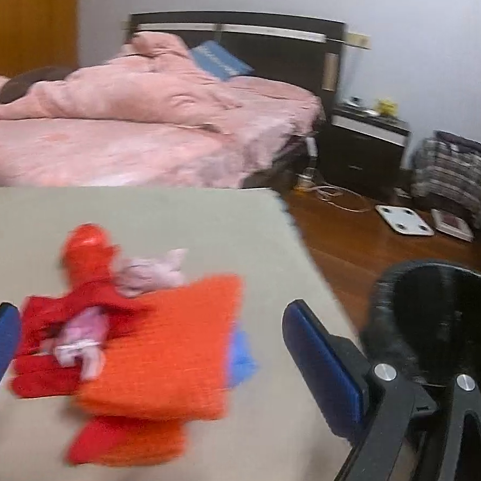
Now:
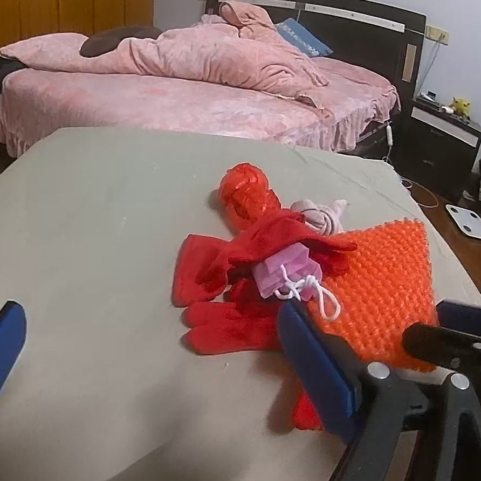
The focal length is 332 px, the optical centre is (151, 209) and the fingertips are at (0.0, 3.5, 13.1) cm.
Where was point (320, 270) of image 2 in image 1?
[103, 333]
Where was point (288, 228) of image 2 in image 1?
[92, 292]
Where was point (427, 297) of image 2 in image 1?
[214, 351]
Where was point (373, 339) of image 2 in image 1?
[132, 398]
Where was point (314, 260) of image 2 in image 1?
[104, 323]
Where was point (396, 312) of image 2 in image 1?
[169, 368]
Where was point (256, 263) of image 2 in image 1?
[60, 324]
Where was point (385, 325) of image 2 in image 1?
[153, 381]
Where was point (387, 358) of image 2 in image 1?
[144, 409]
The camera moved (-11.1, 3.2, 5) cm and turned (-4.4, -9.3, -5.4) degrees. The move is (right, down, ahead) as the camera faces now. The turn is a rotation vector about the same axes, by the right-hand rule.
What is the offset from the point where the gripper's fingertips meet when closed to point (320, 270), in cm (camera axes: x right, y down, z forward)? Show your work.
Same point in image 1: (103, 333)
Lens distortion: too large to triangulate
Depth ≈ 18.8 cm
Right of the camera ≈ 10.6 cm
Down from the camera ≈ 3.8 cm
Offset = (right, down, depth) − fingertips = (10.6, 3.8, 18.8) − (0.0, 3.5, 13.1) = (10.6, 0.3, 5.7) cm
Is that point where the fingertips would close? no
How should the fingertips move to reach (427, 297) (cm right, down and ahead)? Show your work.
Same point in image 1: (214, 351)
Lens distortion: too large to triangulate
Depth ≈ 15.0 cm
Right of the camera ≈ 17.5 cm
Down from the camera ≈ 5.6 cm
Offset = (right, down, depth) − fingertips = (17.5, 5.6, 15.0) − (0.0, 3.5, 13.1) = (17.5, 2.1, 1.9) cm
Is that point where the fingertips would close? no
